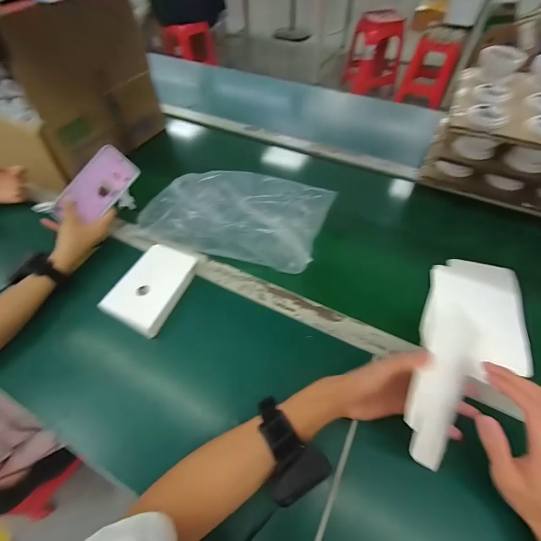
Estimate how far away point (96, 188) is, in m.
0.530
